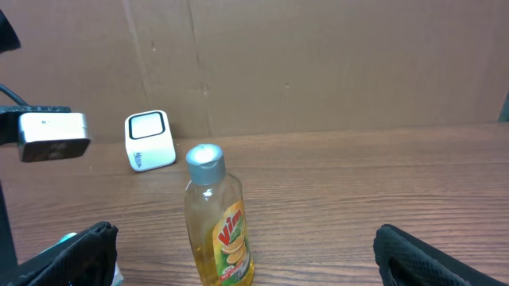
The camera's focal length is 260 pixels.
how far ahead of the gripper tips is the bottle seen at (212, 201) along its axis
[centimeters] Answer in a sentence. Along the gripper's pointing direction, the bottle seen at (212, 201) lies ahead of the fingertips by 10.4 cm.
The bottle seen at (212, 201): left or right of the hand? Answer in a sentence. To grasp the bottle seen at (212, 201), the jaws have to slide left.
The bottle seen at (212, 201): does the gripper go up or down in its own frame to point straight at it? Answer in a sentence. In gripper coordinates, pointing straight at the bottle seen at (212, 201) requires the gripper to move down.
